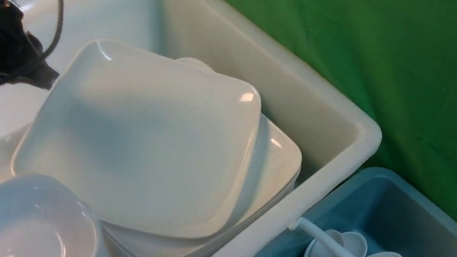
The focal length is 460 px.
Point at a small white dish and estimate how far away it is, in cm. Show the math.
Position in the image: (142, 134)
Opposite edges: (40, 109), (246, 174)
Apparent size = √((246 - 40)² + (174 - 109)²) = 216 px
Physical size ≈ 24.2 cm
Depth = focal length × physical size / apparent size = 460 × 24.2 / 216 = 51.5 cm
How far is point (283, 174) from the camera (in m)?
0.522
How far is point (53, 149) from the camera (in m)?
0.518
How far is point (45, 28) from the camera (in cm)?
54.0
